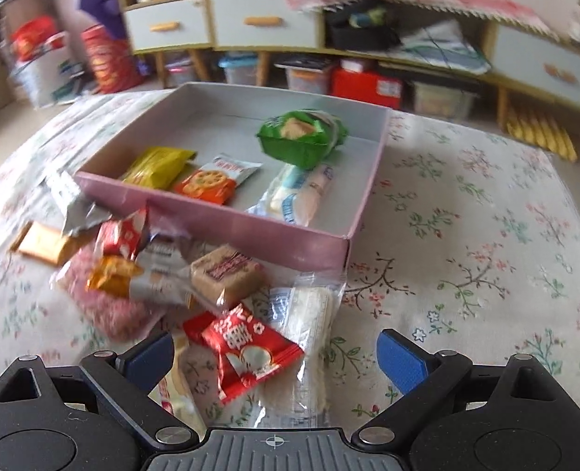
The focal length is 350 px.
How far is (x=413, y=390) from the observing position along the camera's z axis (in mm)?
70

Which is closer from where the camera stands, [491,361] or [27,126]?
[491,361]

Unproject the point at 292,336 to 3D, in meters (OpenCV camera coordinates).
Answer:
(0.002, 0.058, 0.196)

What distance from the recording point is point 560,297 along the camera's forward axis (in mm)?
217

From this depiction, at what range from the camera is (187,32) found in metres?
1.069

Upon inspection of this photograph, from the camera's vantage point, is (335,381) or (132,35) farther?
(132,35)

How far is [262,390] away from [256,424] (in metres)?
0.020

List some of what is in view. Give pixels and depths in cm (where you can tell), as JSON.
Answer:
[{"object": "green packet", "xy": [301, 137], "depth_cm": 26.6}, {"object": "pink box", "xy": [229, 221], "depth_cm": 23.7}, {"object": "clear wrapped bar", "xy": [308, 339]}, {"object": "orange cracker packet", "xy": [213, 181], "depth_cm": 29.9}, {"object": "yellow packet", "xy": [157, 167], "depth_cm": 30.0}, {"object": "red packet", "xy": [248, 353], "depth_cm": 17.8}]

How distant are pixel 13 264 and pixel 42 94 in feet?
5.765

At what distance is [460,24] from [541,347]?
3.517 feet

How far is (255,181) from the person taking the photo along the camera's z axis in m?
0.320

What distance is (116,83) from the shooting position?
4.441ft

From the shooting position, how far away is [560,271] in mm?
235

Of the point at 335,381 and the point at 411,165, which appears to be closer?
the point at 335,381

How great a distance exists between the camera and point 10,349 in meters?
0.199

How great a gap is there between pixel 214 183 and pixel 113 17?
53.90 inches

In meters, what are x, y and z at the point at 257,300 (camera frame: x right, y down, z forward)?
(-0.022, 0.044, 0.235)

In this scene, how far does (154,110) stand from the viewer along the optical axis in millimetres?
353
